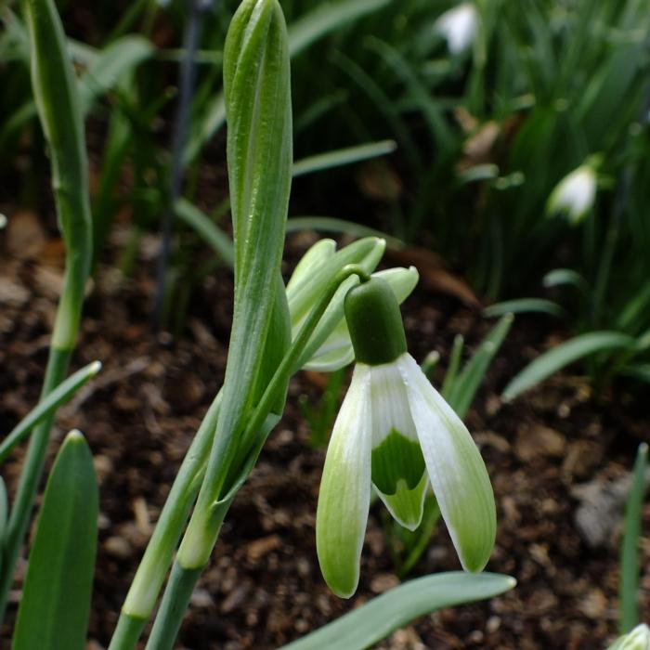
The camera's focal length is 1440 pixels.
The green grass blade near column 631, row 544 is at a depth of 21 centimetres.
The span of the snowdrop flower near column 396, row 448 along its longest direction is 3 centimetres.
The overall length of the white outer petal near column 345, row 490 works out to 2 centimetres.
